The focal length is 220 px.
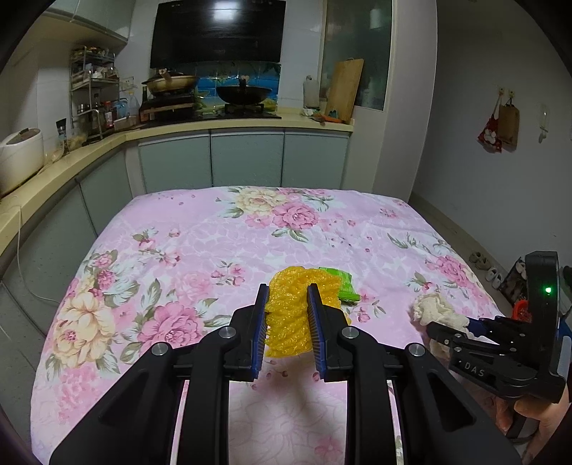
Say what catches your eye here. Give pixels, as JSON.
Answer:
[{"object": "yellow foam net", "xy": [290, 315]}]

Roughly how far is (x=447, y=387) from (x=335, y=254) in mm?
269

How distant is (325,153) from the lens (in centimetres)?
113.4

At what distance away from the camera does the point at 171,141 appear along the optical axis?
0.859 meters

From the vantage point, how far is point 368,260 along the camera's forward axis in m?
0.306

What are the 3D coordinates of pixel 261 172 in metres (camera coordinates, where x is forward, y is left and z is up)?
(1.099, 0.124, 0.332)

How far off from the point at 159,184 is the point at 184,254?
2.919ft

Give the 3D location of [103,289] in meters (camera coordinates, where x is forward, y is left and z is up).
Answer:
(0.205, 0.233, -0.067)

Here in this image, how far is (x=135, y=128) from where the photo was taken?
0.894 metres

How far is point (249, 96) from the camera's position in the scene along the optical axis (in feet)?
3.316

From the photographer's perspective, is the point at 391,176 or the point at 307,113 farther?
the point at 307,113

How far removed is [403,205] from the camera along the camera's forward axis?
0.482m

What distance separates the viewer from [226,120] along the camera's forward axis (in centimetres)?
90.9

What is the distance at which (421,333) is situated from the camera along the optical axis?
0.202m

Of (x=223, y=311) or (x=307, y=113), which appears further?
(x=307, y=113)

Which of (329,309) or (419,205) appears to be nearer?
(329,309)

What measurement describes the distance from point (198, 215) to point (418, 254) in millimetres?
375

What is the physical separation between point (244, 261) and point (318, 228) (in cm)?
14.0
